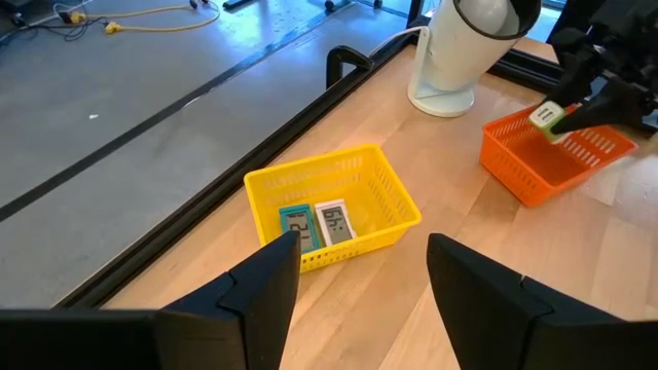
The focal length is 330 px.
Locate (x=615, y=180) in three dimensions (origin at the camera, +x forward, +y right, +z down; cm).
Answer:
(43.7, 37.6, -1.1)

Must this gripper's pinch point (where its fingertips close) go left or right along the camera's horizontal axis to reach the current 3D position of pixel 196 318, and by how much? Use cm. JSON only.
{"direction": "left", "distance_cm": 2.8}

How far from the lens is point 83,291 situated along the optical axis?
30.5 cm

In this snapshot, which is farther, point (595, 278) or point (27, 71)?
point (27, 71)

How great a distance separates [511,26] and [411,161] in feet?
0.66

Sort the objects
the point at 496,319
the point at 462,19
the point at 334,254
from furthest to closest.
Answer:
the point at 462,19 → the point at 334,254 → the point at 496,319

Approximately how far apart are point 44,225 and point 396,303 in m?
1.56

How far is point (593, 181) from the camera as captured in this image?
434 mm

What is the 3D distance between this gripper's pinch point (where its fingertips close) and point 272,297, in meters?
0.04

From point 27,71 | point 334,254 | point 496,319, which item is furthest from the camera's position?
point 27,71

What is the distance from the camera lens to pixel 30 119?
1695 mm

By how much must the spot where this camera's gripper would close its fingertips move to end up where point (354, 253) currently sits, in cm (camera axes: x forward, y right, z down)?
(23.3, 1.3, 4.8)

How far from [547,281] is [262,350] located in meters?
0.37

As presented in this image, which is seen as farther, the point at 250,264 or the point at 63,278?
the point at 63,278

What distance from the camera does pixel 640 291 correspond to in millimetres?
341

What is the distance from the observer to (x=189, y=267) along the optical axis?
341mm

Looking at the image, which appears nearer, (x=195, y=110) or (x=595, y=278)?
(x=595, y=278)

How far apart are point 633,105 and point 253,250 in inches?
16.71

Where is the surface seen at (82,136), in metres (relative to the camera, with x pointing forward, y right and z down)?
(1.632, -1.236, -0.258)

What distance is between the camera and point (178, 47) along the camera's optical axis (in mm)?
2152

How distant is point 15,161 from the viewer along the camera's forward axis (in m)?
1.52

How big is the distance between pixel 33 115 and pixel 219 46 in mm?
1089

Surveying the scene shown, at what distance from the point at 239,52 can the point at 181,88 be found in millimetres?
474

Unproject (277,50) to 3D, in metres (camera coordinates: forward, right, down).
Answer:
(2.172, -0.361, -0.900)

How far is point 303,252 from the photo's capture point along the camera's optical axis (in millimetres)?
333

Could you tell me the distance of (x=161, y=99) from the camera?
182.4 cm

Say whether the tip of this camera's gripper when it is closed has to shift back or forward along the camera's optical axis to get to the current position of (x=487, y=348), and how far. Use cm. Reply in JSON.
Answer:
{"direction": "back", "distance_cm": 3.8}
